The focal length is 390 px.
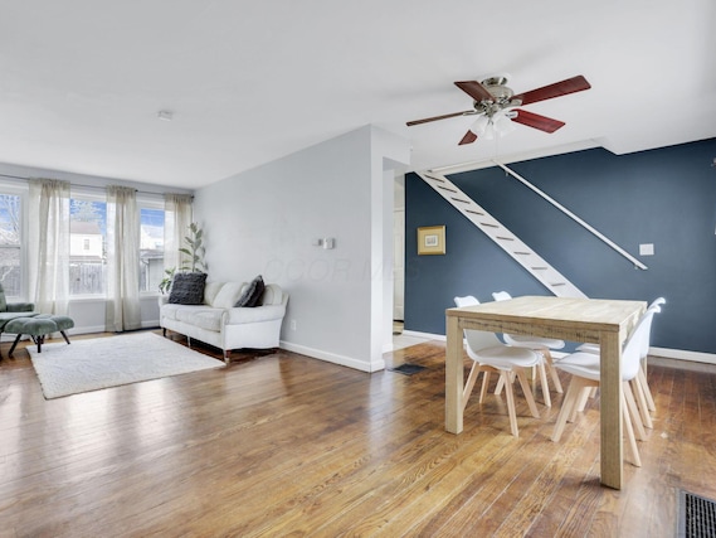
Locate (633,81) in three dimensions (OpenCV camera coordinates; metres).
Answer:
(2.02, -1.38, 2.92)

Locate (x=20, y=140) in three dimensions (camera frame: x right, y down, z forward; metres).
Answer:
(-3.69, -1.40, 4.08)

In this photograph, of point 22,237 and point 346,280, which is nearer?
point 346,280

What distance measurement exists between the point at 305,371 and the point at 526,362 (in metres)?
2.10

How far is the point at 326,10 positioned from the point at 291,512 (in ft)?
8.09

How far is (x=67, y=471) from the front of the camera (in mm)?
1875

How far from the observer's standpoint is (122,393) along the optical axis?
303 centimetres

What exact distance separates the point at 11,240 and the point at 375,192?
5.22m

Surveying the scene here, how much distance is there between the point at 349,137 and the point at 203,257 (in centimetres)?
393

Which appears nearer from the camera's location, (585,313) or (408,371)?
(585,313)

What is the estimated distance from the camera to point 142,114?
346 cm

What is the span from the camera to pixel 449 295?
17.8 ft

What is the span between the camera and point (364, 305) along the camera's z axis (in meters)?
3.86

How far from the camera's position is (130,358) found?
13.5 feet

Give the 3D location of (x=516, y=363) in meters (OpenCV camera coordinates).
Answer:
(0.98, 0.59, 2.45)

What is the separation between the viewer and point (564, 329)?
2103 millimetres

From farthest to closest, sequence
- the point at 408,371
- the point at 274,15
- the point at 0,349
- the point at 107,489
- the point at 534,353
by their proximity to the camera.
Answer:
the point at 0,349, the point at 408,371, the point at 534,353, the point at 274,15, the point at 107,489

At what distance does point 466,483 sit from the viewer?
186cm

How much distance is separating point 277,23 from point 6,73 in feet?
6.89

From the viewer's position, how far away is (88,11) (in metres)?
2.04

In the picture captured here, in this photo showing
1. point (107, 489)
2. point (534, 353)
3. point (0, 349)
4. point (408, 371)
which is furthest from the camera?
point (0, 349)

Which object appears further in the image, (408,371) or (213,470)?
(408,371)

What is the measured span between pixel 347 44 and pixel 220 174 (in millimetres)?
3900
